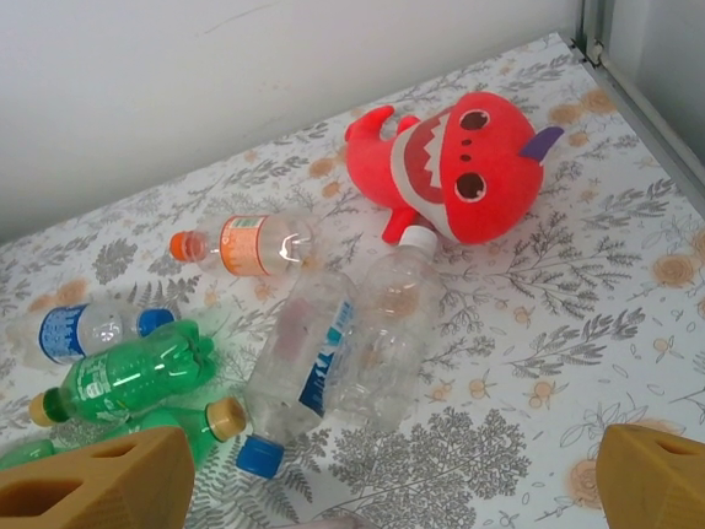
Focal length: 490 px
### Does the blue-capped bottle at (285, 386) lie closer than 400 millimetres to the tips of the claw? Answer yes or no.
yes

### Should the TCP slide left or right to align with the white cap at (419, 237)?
right

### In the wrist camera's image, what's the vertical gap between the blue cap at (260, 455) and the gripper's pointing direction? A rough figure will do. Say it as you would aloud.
one hundred ninety-four millimetres down

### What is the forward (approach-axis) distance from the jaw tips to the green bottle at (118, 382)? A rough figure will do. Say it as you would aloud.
two hundred forty-two millimetres

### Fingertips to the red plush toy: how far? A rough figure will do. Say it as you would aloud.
three hundred five millimetres

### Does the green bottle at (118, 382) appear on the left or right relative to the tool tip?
left

